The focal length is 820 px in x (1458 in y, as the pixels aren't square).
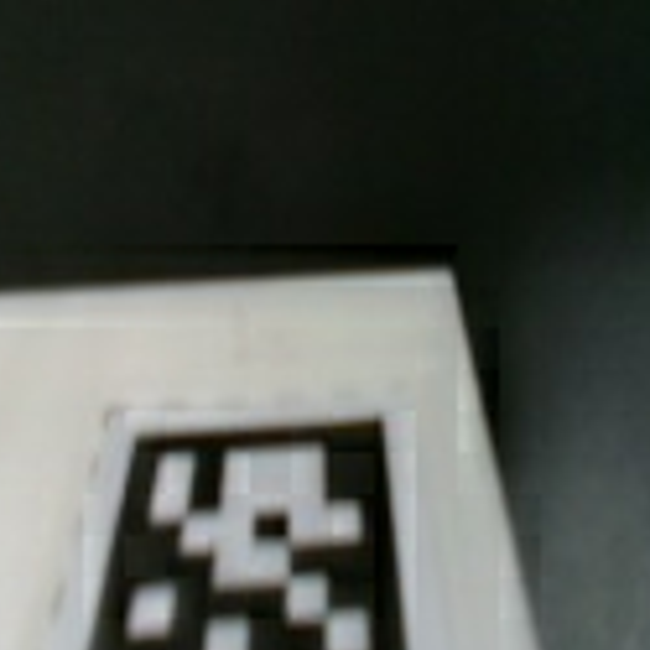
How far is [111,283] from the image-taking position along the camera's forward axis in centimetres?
8.9

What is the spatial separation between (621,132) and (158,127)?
48 millimetres

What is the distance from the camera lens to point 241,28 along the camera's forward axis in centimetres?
8.3

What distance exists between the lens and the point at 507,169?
0.09 meters

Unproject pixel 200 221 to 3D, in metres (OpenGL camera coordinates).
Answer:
(-0.013, 0.006, -0.087)

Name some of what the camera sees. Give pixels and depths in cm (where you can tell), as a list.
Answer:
- dark table (585, 7): 8.1 cm
- tag (257, 569)

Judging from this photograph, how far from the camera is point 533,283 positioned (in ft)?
0.29

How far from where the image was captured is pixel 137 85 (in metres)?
0.08

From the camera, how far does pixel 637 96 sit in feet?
0.27

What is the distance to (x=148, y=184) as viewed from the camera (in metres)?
0.09

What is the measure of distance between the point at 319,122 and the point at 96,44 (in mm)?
23

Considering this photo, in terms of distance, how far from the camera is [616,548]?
0.09m

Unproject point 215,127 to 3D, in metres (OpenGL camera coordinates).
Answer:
(-0.011, 0.012, -0.085)

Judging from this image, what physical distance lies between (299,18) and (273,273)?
16mm
